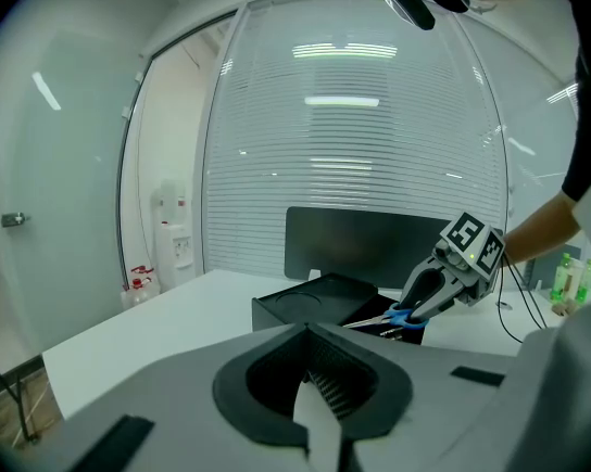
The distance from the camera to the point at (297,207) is 50.4 cm.
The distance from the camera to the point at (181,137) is 147.8 cm.
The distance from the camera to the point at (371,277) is 47.7 cm.
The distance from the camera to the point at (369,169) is 48.1 cm.
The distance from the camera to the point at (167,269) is 141.9 cm.
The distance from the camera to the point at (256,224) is 58.0 cm.
